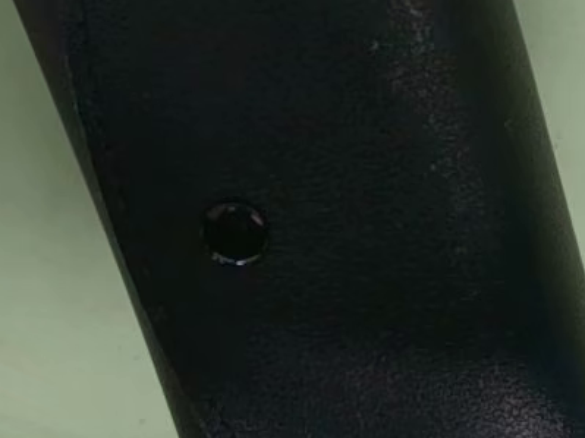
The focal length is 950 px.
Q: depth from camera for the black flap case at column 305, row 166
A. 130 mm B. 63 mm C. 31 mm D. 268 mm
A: A
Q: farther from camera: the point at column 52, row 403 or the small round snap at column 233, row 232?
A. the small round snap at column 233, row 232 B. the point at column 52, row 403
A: B
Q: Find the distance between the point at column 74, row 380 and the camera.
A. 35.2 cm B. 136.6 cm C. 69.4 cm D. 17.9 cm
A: D
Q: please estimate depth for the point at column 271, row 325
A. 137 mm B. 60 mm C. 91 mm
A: A
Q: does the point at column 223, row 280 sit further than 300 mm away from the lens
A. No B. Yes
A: A
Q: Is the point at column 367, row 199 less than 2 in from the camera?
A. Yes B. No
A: B
